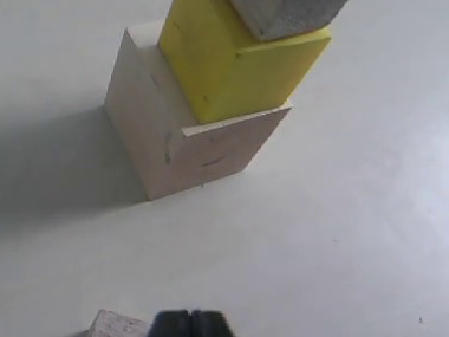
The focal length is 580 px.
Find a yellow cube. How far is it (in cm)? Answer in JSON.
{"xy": [232, 75], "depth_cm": 29.3}
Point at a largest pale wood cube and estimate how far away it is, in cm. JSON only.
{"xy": [180, 154], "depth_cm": 34.3}
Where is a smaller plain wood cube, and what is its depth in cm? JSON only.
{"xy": [116, 335], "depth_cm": 30.0}
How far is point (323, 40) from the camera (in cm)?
30.0
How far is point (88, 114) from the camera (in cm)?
40.5
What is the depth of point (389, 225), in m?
0.444
